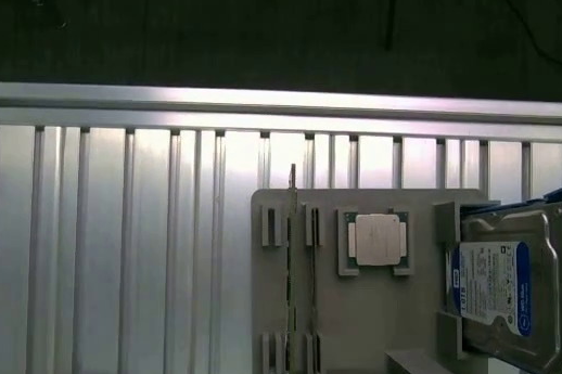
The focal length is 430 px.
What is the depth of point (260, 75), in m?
1.245
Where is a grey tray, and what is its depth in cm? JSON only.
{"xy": [358, 350], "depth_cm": 36.7}
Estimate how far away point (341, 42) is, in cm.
126.2
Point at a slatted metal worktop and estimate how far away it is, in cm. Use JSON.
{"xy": [88, 297], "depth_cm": 37.1}
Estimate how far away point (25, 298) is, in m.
0.368
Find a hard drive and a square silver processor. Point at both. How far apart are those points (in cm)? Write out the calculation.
Hard drive: at (510, 289), depth ~ 27.4 cm
Square silver processor: at (377, 239), depth ~ 35.8 cm
Difference in the image plane ~ 7.3 cm
Depth difference = 35.8 - 27.4 = 8.4 cm
Distance = sqrt(difference in the image plane**2 + depth difference**2) = sqrt(7.3**2 + 8.4**2) = 11.1 cm
